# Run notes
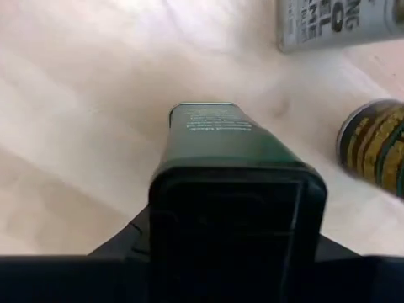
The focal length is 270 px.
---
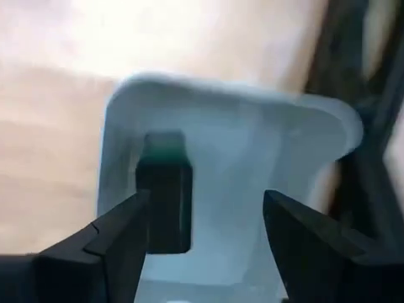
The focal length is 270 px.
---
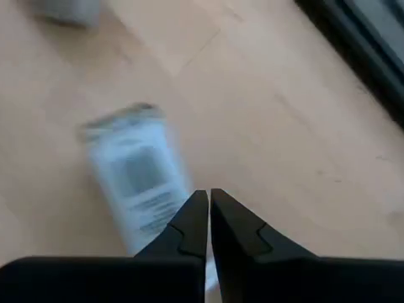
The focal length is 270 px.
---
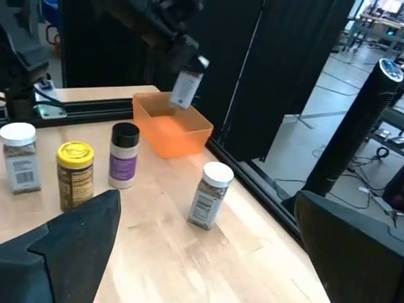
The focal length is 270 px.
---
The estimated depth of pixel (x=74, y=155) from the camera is 35.3 cm.
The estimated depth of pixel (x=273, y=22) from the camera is 145.6 cm.
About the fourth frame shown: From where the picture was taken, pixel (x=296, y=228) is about 47.6 cm away.
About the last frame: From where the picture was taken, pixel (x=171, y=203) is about 47.4 cm away.
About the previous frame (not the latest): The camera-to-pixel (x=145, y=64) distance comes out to 18.0 cm.
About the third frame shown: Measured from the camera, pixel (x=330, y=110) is 21.2 cm away.
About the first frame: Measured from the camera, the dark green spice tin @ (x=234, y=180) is 5.4 cm away.
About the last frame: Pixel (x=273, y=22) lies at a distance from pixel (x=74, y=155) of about 140.8 cm.
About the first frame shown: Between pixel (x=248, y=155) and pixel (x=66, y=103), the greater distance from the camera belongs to pixel (x=66, y=103).
